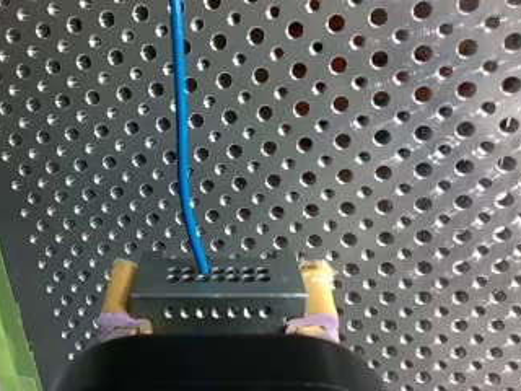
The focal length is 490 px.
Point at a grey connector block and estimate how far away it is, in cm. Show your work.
Pixel: (241, 300)
Endpoints: (131, 293), (306, 293)
Size in pixels = 306 − 131 = 175 px
Real size ≈ 4.0 cm
Depth = focal length × real size ÷ size in pixels = 490 × 4.0 ÷ 175 = 11.2 cm
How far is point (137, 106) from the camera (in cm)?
28.5
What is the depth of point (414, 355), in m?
0.312
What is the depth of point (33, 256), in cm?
34.7
